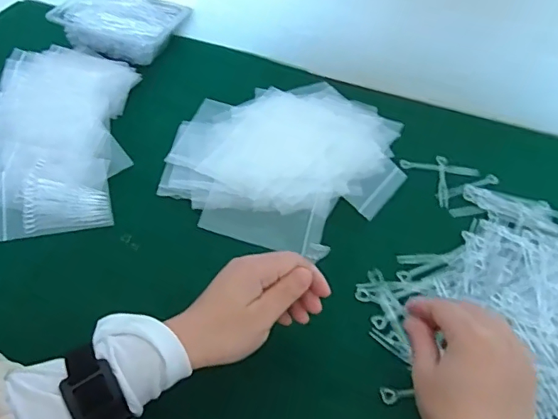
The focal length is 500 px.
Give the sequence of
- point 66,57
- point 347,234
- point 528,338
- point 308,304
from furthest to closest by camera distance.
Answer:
point 66,57
point 347,234
point 528,338
point 308,304

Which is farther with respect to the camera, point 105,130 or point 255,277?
point 105,130

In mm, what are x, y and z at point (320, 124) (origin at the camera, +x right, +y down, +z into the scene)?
(45, -102, 600)

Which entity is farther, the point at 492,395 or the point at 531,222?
the point at 531,222

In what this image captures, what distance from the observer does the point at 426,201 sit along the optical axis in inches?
23.15

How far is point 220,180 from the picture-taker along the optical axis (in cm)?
53.3

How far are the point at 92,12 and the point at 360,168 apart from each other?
1.404ft

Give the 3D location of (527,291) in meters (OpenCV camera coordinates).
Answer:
(0.214, 0.071, 0.506)

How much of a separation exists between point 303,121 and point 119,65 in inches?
9.92

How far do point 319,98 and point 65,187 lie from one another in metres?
0.337

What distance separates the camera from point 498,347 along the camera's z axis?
1.212 ft

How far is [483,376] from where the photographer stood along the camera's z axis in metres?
0.354

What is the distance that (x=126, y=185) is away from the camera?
1.697 ft

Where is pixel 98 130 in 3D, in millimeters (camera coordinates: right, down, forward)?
(-210, -92, 544)

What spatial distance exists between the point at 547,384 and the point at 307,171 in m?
0.270

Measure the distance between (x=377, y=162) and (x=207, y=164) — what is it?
7.45 inches

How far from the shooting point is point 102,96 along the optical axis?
1.854 ft

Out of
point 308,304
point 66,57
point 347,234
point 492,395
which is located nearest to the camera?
point 492,395

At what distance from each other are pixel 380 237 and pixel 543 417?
0.191m

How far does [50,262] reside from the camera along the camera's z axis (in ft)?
1.551

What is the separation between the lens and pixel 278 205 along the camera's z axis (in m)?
0.528

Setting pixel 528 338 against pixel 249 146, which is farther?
pixel 249 146

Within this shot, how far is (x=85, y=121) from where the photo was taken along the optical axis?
21.45 inches
